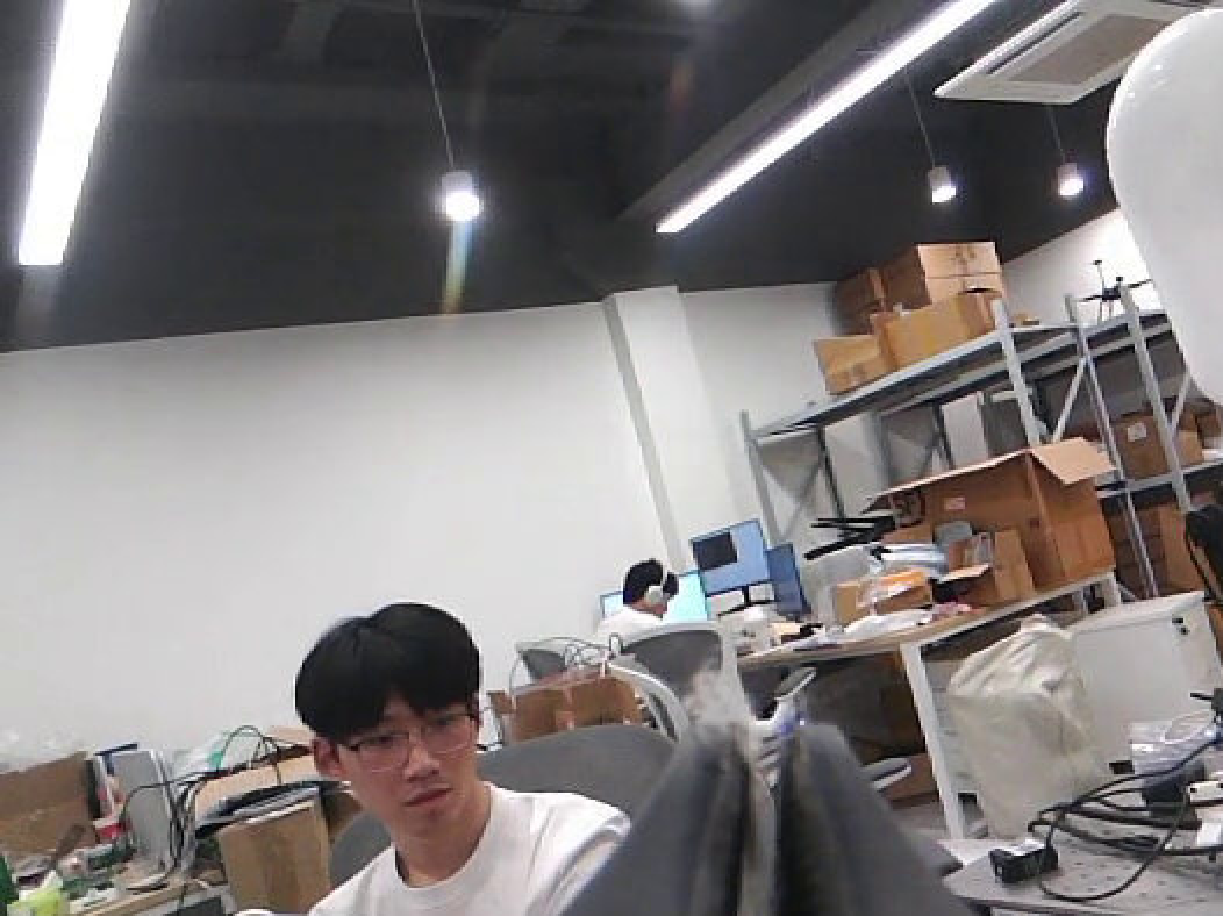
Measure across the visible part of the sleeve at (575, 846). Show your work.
True size: about 12.1 cm
Edge pixels: (530, 904), (606, 807)
Size in pixels = sqrt((606 - 530)^2 + (904 - 807)^2) = 123 px
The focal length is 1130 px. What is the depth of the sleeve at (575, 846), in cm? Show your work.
Depth = focal length * true size / size in pixels = 1130 * 12.1 / 123 = 111.2 cm
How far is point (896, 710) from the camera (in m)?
4.088
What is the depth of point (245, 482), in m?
4.339
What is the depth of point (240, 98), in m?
4.286
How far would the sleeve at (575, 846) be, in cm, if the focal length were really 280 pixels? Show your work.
Depth = focal length * true size / size in pixels = 280 * 12.1 / 123 = 27.5 cm
